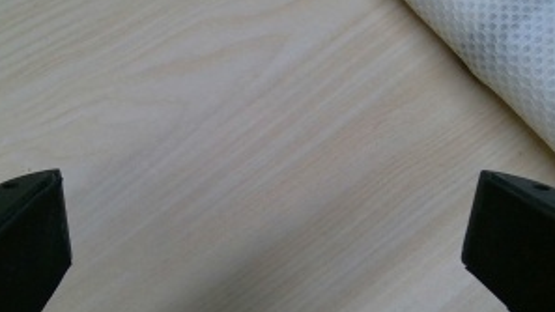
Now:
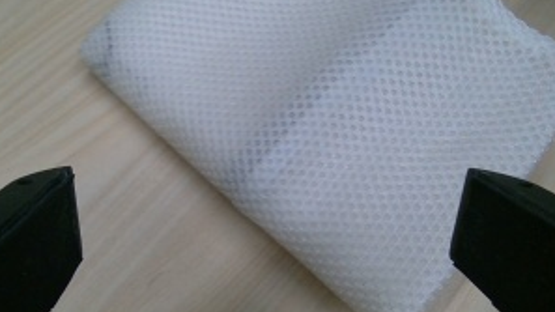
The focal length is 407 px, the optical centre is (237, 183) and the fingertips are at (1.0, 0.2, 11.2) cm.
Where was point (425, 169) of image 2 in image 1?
out of view
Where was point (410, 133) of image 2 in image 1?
out of view
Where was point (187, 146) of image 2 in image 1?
[429, 4]
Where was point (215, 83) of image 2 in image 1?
out of view
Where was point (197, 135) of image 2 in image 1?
out of view
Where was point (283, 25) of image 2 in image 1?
out of view
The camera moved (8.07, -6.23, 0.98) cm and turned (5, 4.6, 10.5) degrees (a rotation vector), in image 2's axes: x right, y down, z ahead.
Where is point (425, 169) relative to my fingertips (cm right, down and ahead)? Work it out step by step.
Same point in image 1: out of view, so can't triangulate
Depth by eye ≈ 18.4 cm
Right of the camera = (x - centre x) · depth / focal length = (425 - 237) · 18.4 / 407 = 8.5 cm
Down from the camera = (y - centre y) · depth / focal length = (169 - 183) · 18.4 / 407 = -0.6 cm
From the fingertips = (right, down, depth) - fingertips = (8.5, -0.6, 18.4) - (1.0, 0.2, 11.2) = (7.5, -0.8, 7.2) cm
Between the fingers? no
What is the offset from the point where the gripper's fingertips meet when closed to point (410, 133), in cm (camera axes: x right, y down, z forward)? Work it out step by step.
Same point in image 1: out of view, so can't triangulate
Depth by eye ≈ 18.9 cm
Right of the camera = (x - centre x) · depth / focal length = (410 - 237) · 18.9 / 407 = 8.0 cm
Down from the camera = (y - centre y) · depth / focal length = (133 - 183) · 18.9 / 407 = -2.3 cm
From the fingertips = (right, down, depth) - fingertips = (8.0, -2.3, 18.9) - (1.0, 0.2, 11.2) = (7.0, -2.5, 7.7) cm
Between the fingers? no
